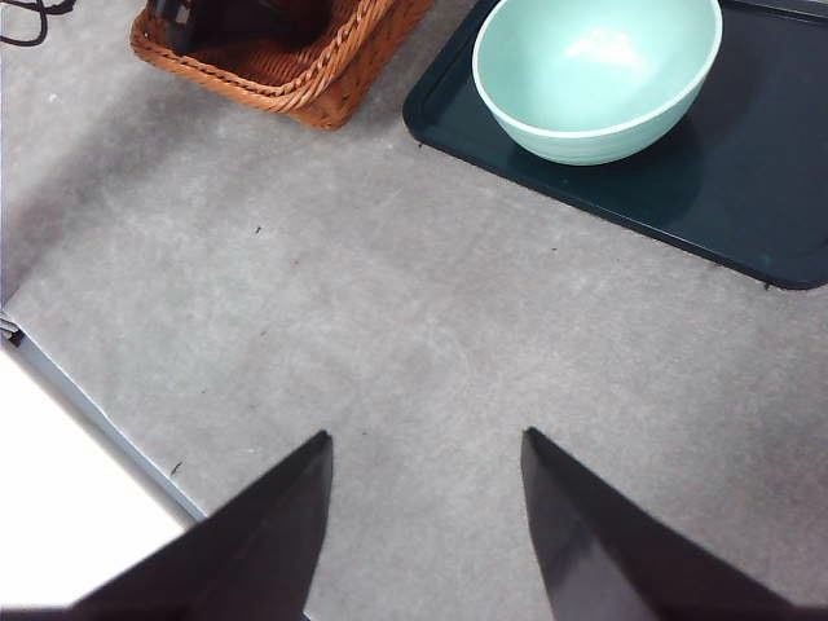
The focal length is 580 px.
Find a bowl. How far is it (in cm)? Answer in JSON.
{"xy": [585, 80], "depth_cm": 34.8}
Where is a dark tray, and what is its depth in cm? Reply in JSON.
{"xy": [731, 188], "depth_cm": 30.1}
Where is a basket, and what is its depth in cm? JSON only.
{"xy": [317, 83], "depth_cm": 34.2}
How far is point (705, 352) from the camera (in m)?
0.276
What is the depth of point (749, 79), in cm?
32.3
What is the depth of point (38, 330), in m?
0.419
